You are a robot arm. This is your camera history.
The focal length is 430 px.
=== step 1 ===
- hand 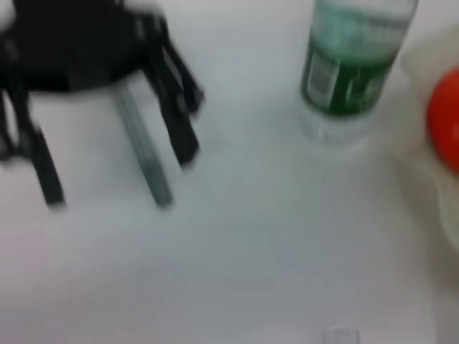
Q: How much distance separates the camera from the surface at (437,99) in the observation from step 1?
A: approximately 309 millimeters
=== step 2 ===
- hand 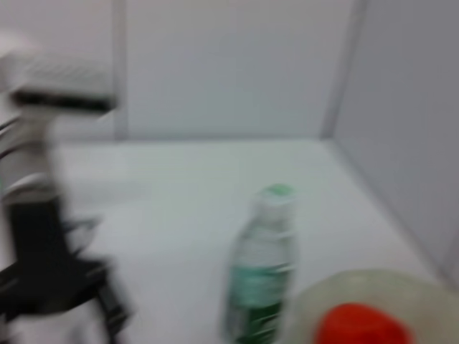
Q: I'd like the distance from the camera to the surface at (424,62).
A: approximately 677 millimeters
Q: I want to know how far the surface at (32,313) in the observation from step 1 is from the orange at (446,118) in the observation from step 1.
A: approximately 300 millimeters
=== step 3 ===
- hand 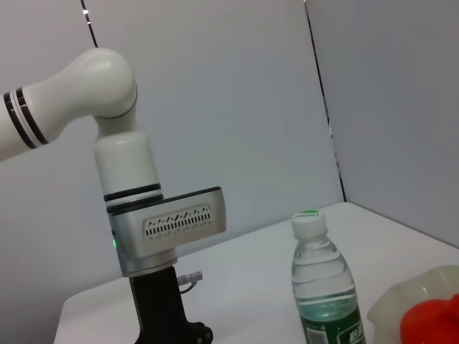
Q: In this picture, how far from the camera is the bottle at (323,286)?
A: approximately 412 millimeters
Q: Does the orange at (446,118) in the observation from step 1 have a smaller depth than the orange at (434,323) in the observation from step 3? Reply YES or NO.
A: YES
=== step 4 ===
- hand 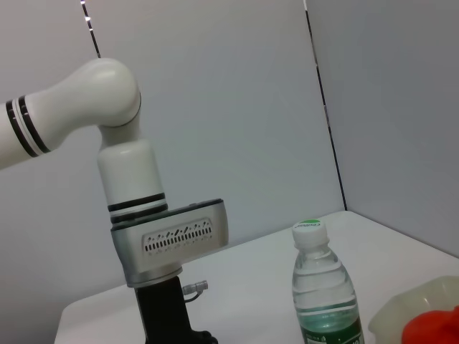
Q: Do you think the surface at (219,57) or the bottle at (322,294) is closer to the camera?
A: the bottle at (322,294)
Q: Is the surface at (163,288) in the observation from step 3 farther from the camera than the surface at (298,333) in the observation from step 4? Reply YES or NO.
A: NO
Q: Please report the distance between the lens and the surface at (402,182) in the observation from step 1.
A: approximately 321 millimeters
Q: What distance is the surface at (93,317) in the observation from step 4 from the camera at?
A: approximately 736 millimeters
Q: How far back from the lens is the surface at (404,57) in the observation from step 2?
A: approximately 721 millimeters
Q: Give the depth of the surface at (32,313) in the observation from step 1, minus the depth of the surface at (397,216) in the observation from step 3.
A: -491 millimeters
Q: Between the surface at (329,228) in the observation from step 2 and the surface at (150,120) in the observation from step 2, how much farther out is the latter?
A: approximately 163 millimeters
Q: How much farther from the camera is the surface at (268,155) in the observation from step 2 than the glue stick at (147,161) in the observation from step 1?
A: 549 millimeters
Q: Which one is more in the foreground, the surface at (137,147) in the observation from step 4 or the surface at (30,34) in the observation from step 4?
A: the surface at (137,147) in the observation from step 4
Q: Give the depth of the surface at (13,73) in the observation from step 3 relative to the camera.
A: approximately 730 millimeters
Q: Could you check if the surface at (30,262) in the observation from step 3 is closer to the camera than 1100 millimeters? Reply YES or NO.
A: YES
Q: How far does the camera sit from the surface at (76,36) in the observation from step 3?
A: approximately 743 millimeters
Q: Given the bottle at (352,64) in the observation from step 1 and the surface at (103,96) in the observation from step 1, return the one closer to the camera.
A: the bottle at (352,64) in the observation from step 1
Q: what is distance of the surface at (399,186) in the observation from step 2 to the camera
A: approximately 739 millimeters
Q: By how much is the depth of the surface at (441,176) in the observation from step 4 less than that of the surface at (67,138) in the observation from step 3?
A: 153 millimeters
